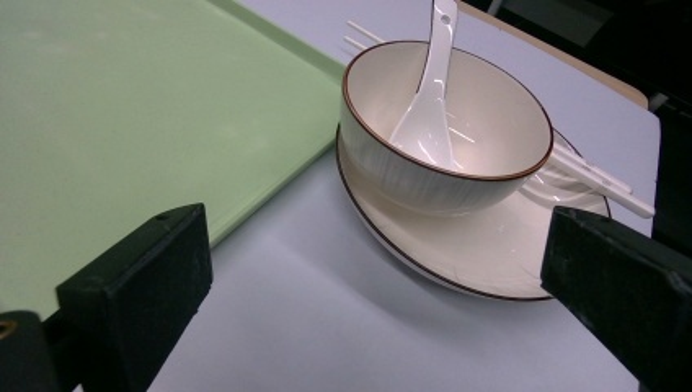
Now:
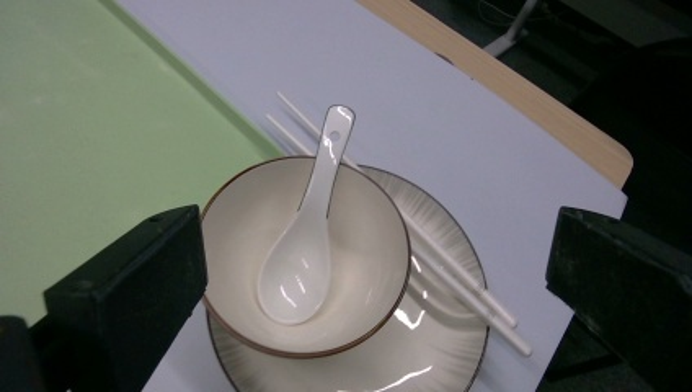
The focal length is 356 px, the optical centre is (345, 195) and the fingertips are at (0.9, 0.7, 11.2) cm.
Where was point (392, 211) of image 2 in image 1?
[516, 86]
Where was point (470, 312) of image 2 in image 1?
[581, 191]
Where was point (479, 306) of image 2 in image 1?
[593, 177]
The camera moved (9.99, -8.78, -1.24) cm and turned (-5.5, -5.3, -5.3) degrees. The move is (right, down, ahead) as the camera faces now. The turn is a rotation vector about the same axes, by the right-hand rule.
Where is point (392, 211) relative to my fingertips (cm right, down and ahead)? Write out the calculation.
Same point in image 1: (516, 86)
Lens distortion: small
Without the rotation = (516, 86) rotated by (5.5, 5.3, 5.3) degrees = (577, 60)
Disparity in x = 577 - 392 = 185 px
Pixels from centre = 577 - 345 = 232 px
Depth = (focal length * move right - pixels from centre * move ahead) / disparity = (356 * 9.99 - 232 * (-1.24)) / 185 = (3556.44 - (-287.68)) / 185 = 3844.12 / 185 = 20.8 cm
Right of the camera = (x - centre x) * depth / focal length = (392 - 345) * 20.8 / 356 = 2.7 cm
Down from the camera = (y - centre y) * depth / focal length = (211 - 195) * 20.8 / 356 = 0.9 cm
Offset = (right, down, depth) - fingertips = (2.7, 0.9, 20.8) - (0.9, 0.7, 11.2) = (1.8, 0.2, 9.6) cm
Would closing now pinch that exact spot? no
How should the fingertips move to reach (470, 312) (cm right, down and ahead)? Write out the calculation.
Same point in image 1: (581, 191)
Lens distortion: small
Without the rotation = (581, 191) rotated by (5.5, 5.3, 5.3) degrees = (633, 180)
Disparity in x = 633 - 470 = 163 px
Pixels from centre = 633 - 345 = 288 px
Depth = (focal length * move right - pixels from centre * move ahead) / disparity = (356 * 9.99 - 288 * (-1.24)) / 163 = (3556.44 - (-357.12)) / 163 = 3913.56 / 163 = 24.0 cm
Right of the camera = (x - centre x) * depth / focal length = (470 - 345) * 24.0 / 356 = 8.4 cm
Down from the camera = (y - centre y) * depth / focal length = (312 - 195) * 24.0 / 356 = 7.9 cm
Offset = (right, down, depth) - fingertips = (8.4, 7.9, 24.0) - (0.9, 0.7, 11.2) = (7.5, 7.2, 12.8) cm
Would closing now pinch that exact spot? no
